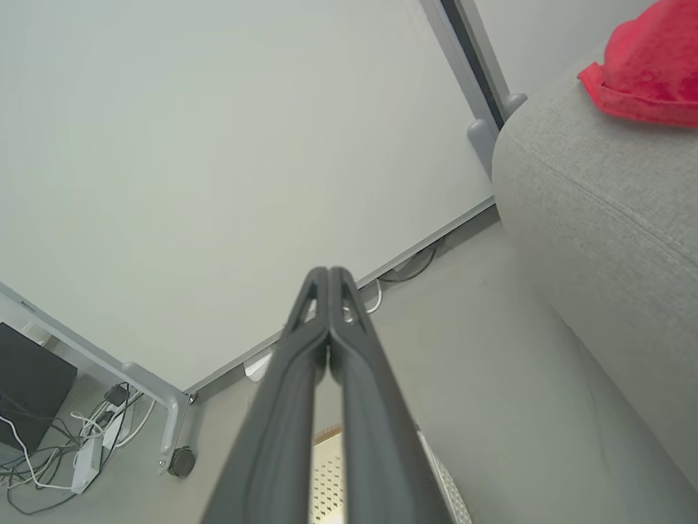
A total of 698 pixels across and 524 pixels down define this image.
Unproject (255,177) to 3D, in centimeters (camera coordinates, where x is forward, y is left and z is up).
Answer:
(64.4, 17.2, 15.6)

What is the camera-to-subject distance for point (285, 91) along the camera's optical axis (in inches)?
22.70

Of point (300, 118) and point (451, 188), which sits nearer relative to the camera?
point (300, 118)

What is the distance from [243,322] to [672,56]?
798 mm

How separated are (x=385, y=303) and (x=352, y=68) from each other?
48.8cm

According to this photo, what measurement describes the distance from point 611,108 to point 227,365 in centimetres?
88.7

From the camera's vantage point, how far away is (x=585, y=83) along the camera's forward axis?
30.5 cm

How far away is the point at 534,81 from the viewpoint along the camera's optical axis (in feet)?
2.073

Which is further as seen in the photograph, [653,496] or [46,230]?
[46,230]

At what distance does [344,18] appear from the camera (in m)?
0.536

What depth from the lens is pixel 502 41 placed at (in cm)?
58.9

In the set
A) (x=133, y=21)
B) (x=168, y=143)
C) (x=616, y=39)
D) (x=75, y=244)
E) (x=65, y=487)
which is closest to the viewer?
(x=616, y=39)

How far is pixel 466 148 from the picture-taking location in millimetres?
677

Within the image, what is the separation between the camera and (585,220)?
270 millimetres

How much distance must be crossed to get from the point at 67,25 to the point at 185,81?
0.177 meters

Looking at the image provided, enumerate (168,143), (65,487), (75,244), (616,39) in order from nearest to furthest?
1. (616,39)
2. (168,143)
3. (75,244)
4. (65,487)

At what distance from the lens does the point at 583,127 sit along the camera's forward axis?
0.297 metres

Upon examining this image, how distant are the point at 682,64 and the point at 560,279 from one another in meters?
0.189

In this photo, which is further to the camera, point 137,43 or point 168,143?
point 168,143

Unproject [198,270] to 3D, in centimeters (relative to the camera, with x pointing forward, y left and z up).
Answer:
(73.1, 31.7, -1.7)

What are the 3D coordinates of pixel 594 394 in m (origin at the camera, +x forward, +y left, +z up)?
(0.470, -0.320, -0.173)

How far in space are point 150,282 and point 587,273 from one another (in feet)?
2.471

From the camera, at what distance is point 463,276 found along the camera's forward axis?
2.454ft
